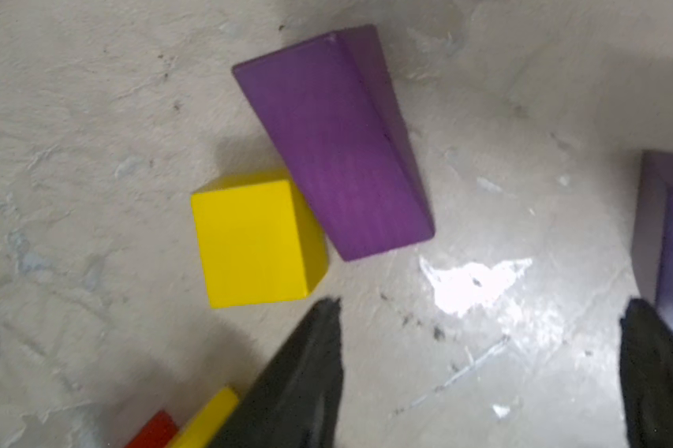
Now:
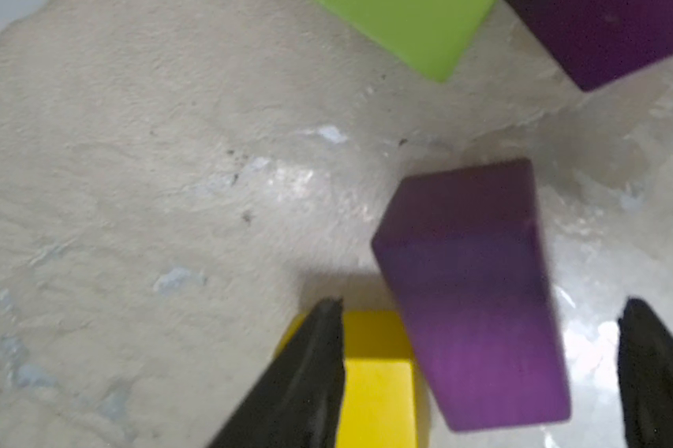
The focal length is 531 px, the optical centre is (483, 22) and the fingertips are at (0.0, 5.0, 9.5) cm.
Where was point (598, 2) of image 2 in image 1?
out of view
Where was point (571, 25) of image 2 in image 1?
out of view
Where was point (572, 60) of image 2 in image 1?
out of view
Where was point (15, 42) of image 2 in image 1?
out of view
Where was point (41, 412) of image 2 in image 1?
[41, 293]
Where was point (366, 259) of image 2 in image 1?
[265, 126]
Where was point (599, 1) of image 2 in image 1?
out of view
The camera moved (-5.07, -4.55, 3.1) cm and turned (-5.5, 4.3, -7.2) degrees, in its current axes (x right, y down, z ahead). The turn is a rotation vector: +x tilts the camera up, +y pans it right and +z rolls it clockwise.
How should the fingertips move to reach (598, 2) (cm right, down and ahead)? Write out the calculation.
Same point in image 1: out of view, so can't triangulate
Depth ≈ 9.4 cm
Right of the camera = (x − centre x) × depth / focal length = (598 − 483) × 9.4 / 531 = 2.0 cm
Down from the camera = (y − centre y) × depth / focal length = (2 − 22) × 9.4 / 531 = -0.4 cm
From the fingertips = (right, down, depth) − fingertips = (2.0, -0.4, 9.4) − (0.0, 5.0, 9.5) = (2.0, -5.4, -0.1) cm
Between the fingers? no
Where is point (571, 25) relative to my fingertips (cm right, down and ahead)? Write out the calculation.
Same point in image 1: out of view, so can't triangulate
Depth ≈ 10.1 cm
Right of the camera = (x − centre x) × depth / focal length = (571 − 483) × 10.1 / 531 = 1.7 cm
Down from the camera = (y − centre y) × depth / focal length = (25 − 22) × 10.1 / 531 = 0.1 cm
From the fingertips = (right, down, depth) − fingertips = (1.7, 0.1, 10.1) − (0.0, 5.0, 9.5) = (1.7, -4.9, 0.6) cm
Between the fingers? no
